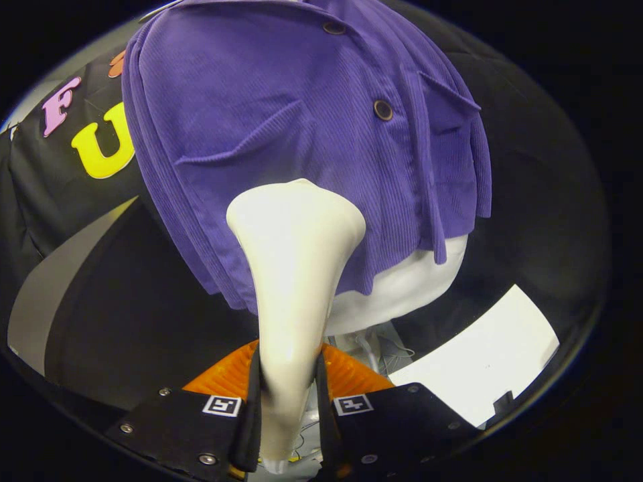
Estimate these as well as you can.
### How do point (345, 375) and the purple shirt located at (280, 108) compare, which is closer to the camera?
point (345, 375)

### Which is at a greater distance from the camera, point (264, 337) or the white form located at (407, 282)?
white form located at (407, 282)

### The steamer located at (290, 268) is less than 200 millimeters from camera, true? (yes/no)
yes

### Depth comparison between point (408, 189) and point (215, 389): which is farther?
point (408, 189)

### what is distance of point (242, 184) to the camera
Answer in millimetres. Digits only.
176

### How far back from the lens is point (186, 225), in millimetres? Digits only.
195

